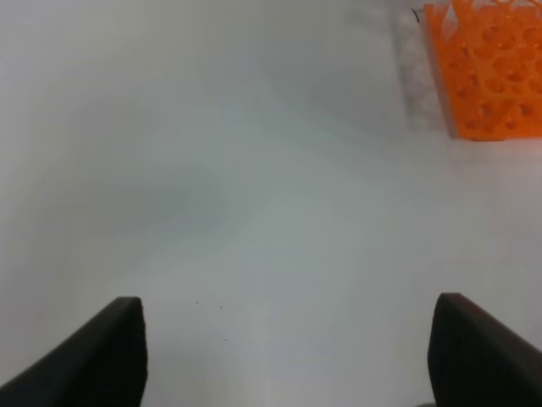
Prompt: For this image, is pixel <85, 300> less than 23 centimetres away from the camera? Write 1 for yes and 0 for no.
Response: 0

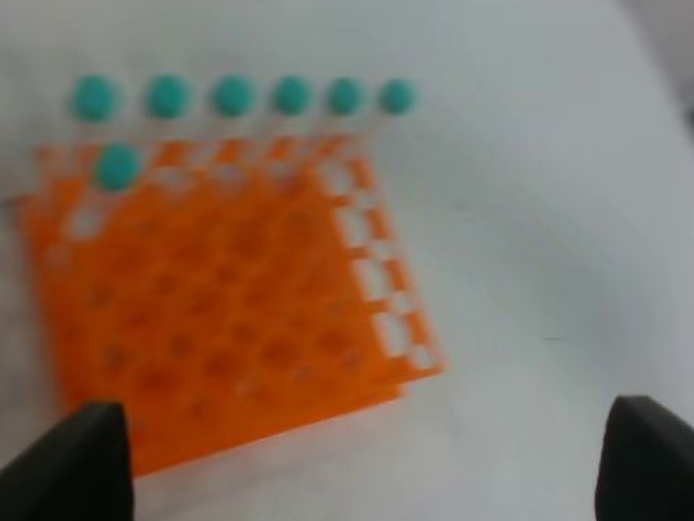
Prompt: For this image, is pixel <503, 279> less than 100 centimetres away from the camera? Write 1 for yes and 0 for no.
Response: 1

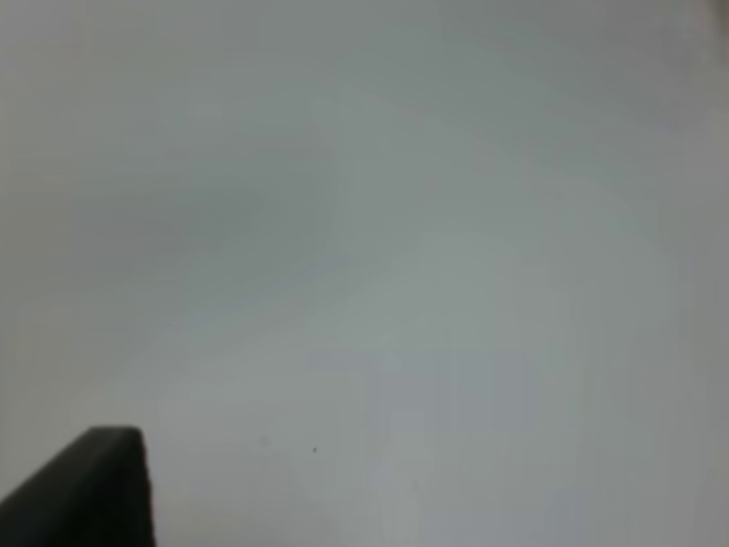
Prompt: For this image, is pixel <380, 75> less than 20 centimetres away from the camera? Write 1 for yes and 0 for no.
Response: 0

